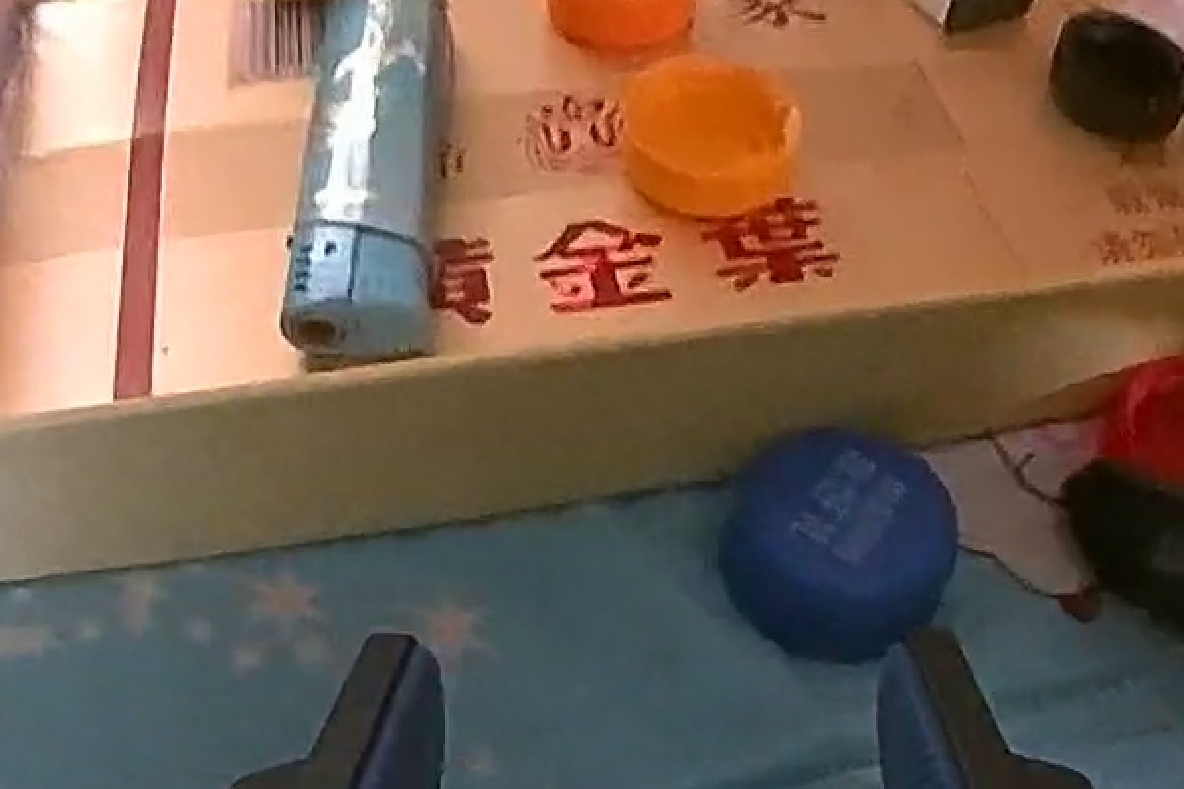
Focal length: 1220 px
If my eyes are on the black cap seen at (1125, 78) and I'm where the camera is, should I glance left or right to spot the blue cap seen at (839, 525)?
Left
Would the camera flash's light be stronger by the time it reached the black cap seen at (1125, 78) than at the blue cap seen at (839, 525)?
No
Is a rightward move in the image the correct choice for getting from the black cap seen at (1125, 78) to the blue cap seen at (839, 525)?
No
